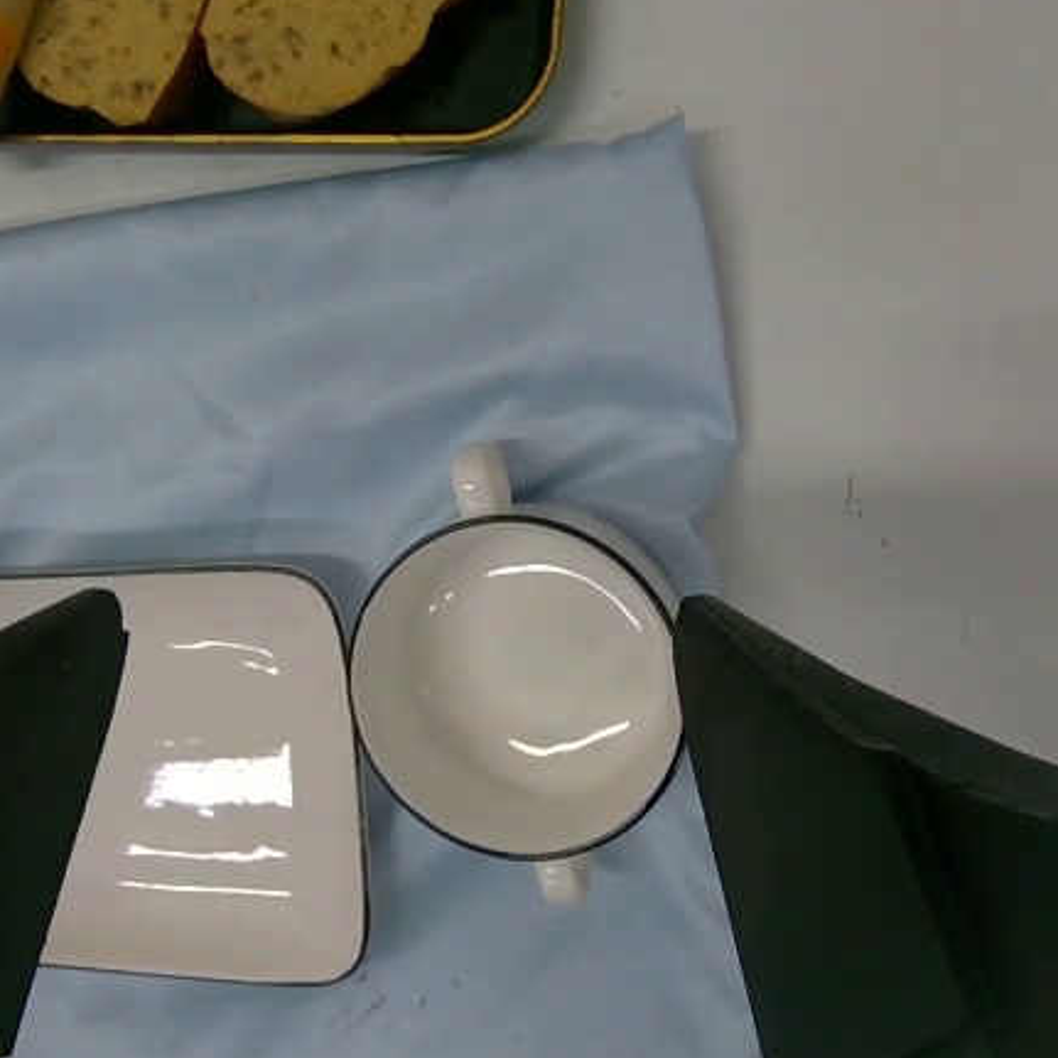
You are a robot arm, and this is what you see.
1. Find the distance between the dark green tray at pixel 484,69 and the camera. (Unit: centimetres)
32.0 cm.
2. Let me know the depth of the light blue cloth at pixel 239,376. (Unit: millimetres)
352 mm.
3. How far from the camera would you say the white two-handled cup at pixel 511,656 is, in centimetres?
32.5 cm.
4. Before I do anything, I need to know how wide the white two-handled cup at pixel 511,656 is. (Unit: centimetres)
10.5 cm.
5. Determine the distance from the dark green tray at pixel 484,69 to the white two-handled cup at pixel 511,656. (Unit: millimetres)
196 mm.
